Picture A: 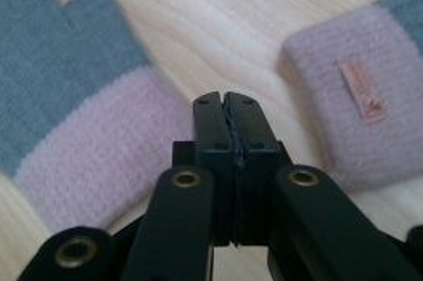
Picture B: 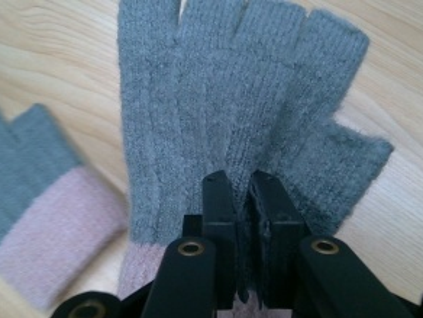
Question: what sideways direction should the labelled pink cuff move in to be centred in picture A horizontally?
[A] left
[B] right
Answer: A

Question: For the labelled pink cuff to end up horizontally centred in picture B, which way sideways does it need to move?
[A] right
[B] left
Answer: A

